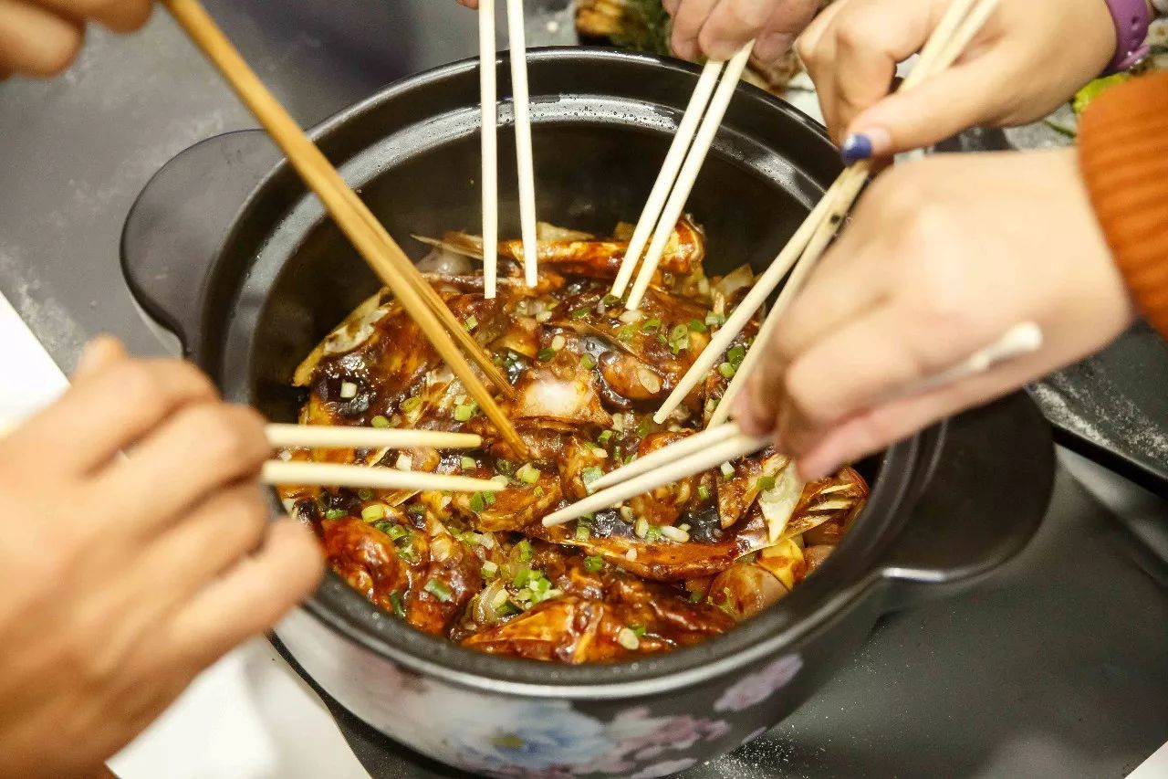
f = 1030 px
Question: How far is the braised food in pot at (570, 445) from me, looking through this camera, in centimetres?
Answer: 37.8 cm

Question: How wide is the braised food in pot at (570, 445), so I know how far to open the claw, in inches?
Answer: 7.9 in

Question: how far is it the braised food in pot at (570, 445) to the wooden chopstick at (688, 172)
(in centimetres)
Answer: 10.7 cm

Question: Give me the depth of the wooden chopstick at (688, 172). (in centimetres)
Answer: 36.5 cm

